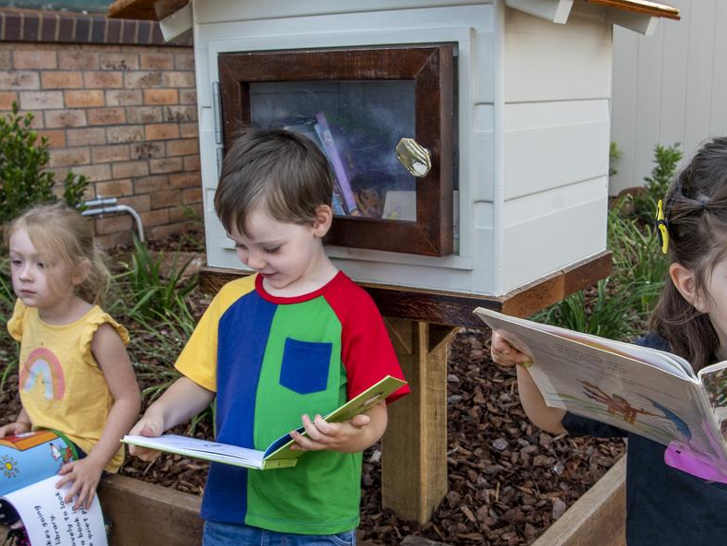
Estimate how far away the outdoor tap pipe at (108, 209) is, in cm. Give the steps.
Opposite edges: (83, 203), (144, 231)
Real span ≈ 36.5 cm
Span in the image = sqrt((144 - 83)^2 + (231 - 203)^2) = 67 px
Focal length ≈ 850 px
Distance from the camera = focal length * real span / span in the image = 850 * 36.5 / 67 = 463.1 cm
